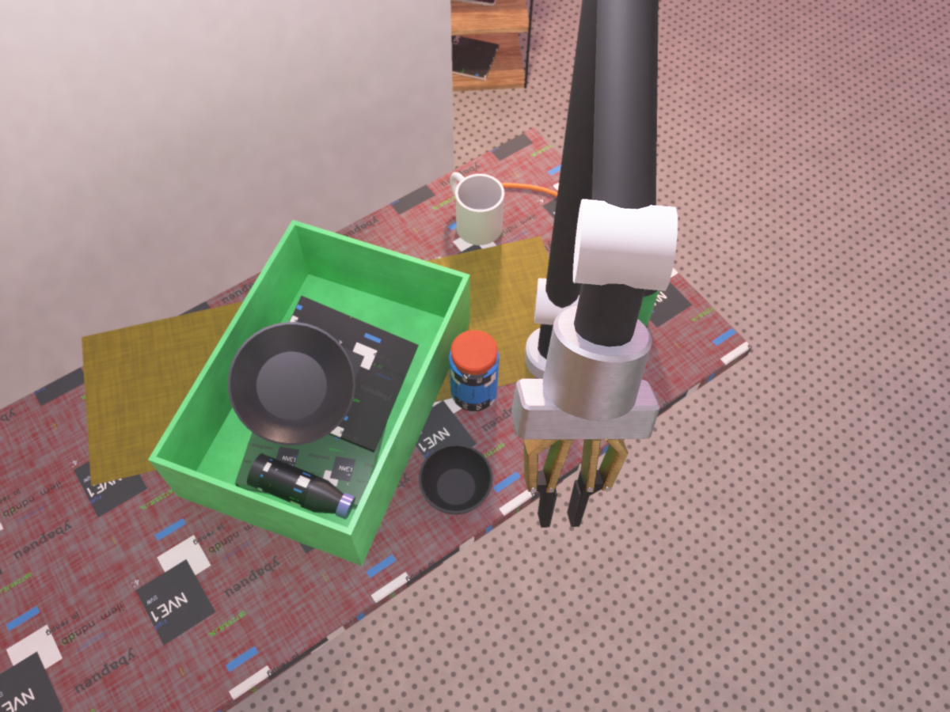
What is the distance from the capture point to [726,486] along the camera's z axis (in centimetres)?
205.1

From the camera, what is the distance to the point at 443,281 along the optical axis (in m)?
1.189

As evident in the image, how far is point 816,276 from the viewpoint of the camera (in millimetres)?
2349

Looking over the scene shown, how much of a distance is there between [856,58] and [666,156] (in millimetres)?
759

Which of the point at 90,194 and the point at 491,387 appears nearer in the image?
the point at 491,387

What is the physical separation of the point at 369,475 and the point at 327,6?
0.735 meters

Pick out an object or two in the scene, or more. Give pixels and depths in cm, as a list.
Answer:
- jar (473, 370): 109.8 cm
- bottle (298, 486): 107.3 cm

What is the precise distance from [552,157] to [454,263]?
26.4cm

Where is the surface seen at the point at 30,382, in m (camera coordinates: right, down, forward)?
(-0.797, 0.048, 1.579)

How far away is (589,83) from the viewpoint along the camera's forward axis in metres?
0.809

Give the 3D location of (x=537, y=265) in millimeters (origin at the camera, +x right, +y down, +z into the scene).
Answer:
(94, -136, 1321)

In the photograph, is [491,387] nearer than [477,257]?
Yes

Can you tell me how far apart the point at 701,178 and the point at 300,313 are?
169.8 centimetres

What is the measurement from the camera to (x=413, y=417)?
43.66 inches

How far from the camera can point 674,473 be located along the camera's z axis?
6.781 ft

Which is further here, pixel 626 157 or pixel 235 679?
pixel 235 679

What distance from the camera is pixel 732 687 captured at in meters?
1.830

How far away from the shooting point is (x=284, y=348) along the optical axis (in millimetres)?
1112
